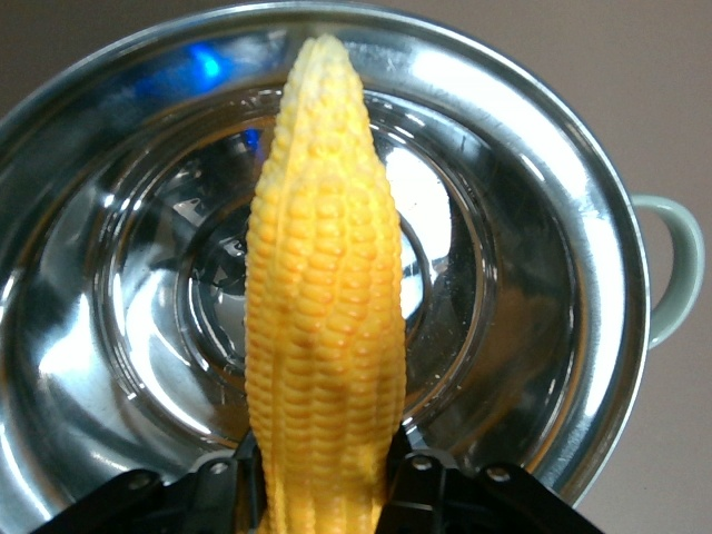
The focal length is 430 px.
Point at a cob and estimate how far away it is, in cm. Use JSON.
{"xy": [328, 310], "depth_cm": 10.6}
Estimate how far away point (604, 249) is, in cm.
14.8
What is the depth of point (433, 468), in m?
0.114
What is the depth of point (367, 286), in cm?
10.8
